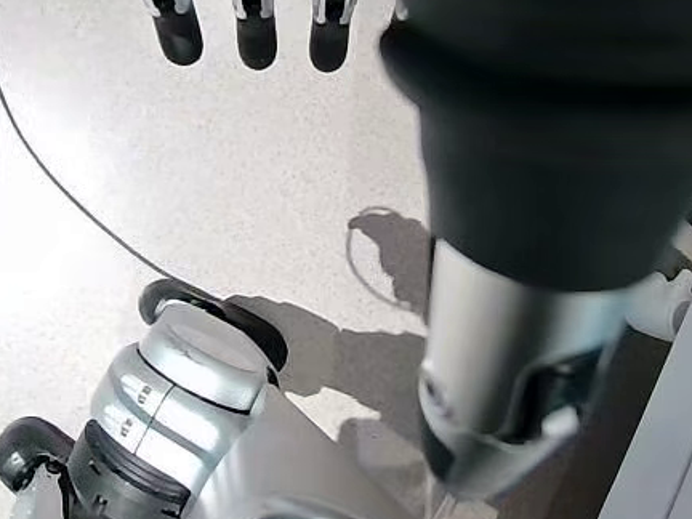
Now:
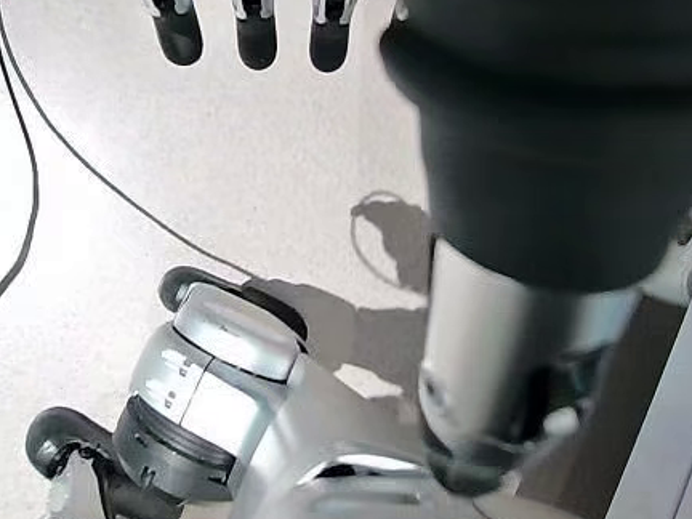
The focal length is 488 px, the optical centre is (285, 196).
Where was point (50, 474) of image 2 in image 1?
[15, 487]
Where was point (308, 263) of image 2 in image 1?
[292, 281]
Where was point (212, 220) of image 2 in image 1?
[197, 233]
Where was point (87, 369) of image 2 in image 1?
[61, 380]
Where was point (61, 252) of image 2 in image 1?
[42, 259]
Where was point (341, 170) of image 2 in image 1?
[331, 188]
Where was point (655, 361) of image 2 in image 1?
[640, 395]
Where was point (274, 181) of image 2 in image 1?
[262, 197]
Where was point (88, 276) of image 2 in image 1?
[68, 285]
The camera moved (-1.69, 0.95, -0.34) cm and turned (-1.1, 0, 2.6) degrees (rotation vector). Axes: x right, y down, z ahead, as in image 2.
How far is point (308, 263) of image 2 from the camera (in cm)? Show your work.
In image 1: (292, 281)
Lens distortion: small
Without the rotation = (292, 281) rotated by (1.1, 0, -2.6) degrees = (296, 271)
Shift in x = 296 − 308 = -12 px
Pixels from centre = 296 − 285 = 11 px
Depth = (focal length × move right − pixels from centre × move ahead) / shift = (488 × (-1.69) − 11 × (-0.34)) / (-12) = (-824.72 − (-3.74)) / (-12) = -820.98 / (-12) = 68.4 cm
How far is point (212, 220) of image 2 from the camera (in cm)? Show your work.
In image 1: (197, 233)
Lens distortion: small
Without the rotation = (197, 233) rotated by (1.1, 0, -2.6) degrees = (199, 228)
Shift in x = 199 − 212 = -13 px
Pixels from centre = 199 − 285 = -86 px
Depth = (focal length × move right − pixels from centre × move ahead) / shift = (488 × (-1.69) − (-86) × (-0.34)) / (-13) = (-824.72 − 29.24) / (-13) = -853.96 / (-13) = 65.7 cm
